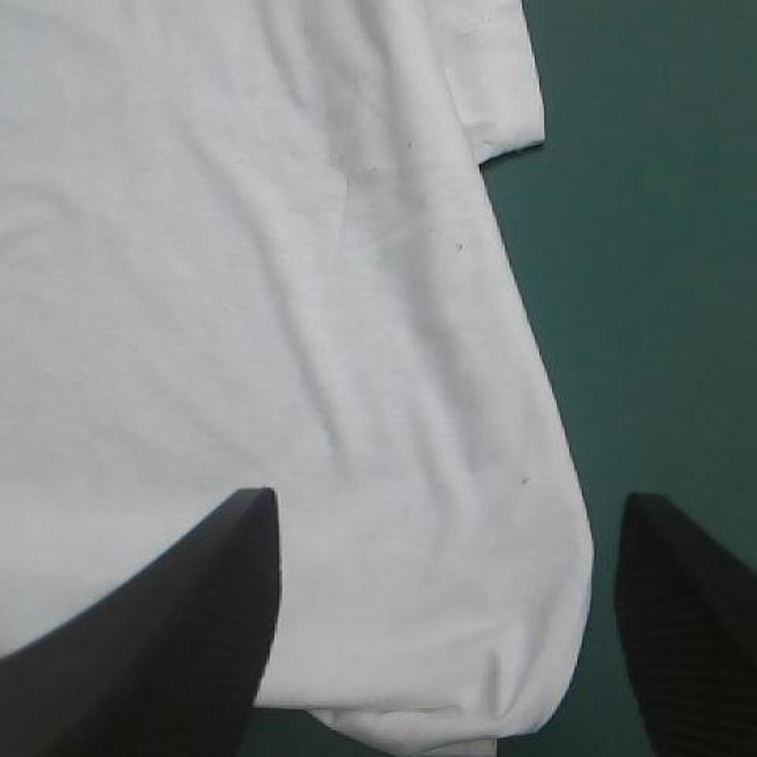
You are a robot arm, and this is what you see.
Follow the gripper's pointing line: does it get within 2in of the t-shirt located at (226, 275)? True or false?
false

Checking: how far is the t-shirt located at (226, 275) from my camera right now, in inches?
I'd say 14.8in.

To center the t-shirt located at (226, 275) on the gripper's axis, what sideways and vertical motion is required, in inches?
It's 4.1in left and 1.2in down in the gripper's frame.

